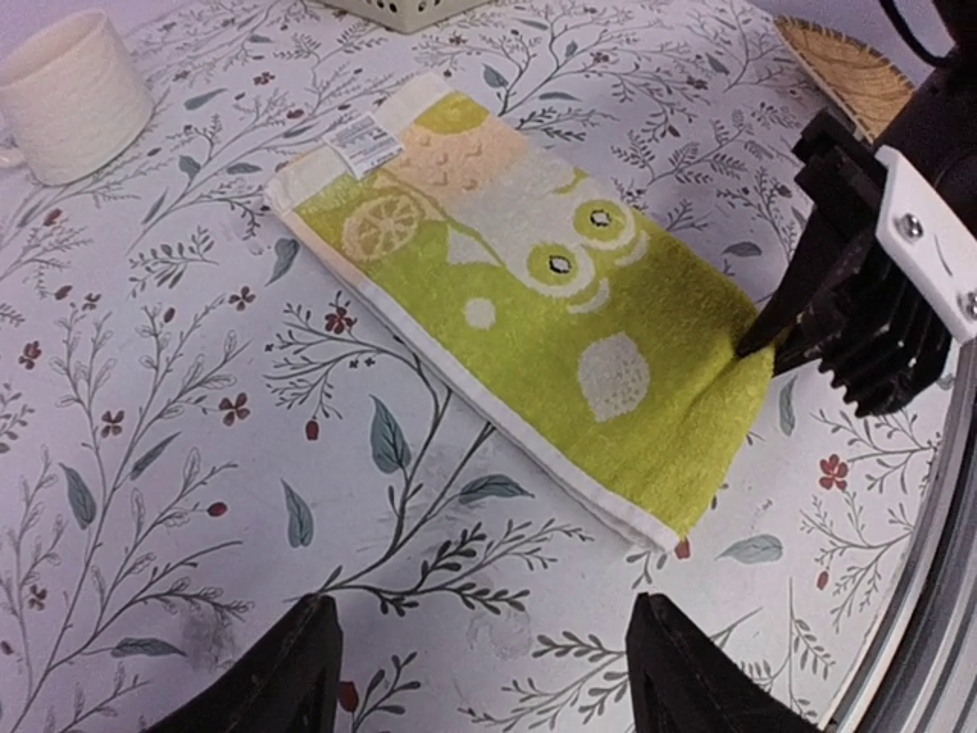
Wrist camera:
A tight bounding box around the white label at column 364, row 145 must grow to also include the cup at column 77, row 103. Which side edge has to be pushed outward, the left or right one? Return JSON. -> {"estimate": "left"}
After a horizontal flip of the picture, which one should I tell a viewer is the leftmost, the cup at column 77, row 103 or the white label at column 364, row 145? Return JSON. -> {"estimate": "the white label"}
